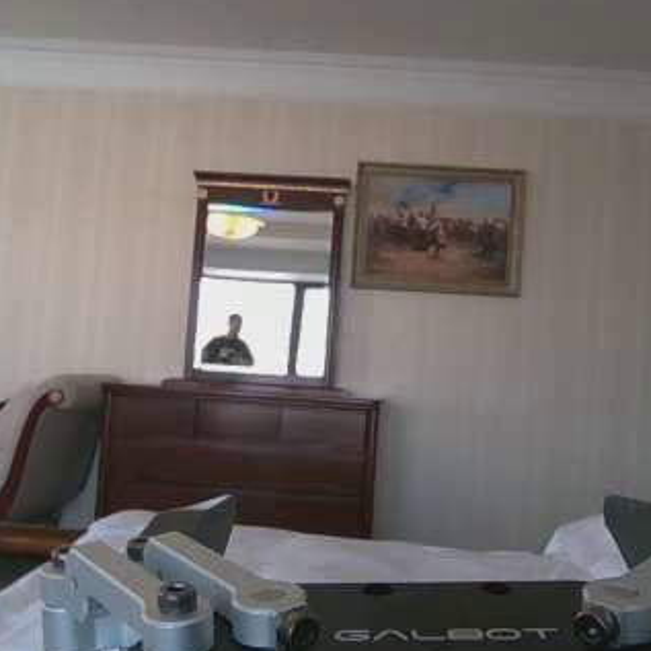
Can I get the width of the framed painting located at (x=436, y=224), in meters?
0.782
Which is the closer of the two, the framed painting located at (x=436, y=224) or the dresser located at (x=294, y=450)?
dresser
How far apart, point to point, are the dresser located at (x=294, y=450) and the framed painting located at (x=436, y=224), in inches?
50.5
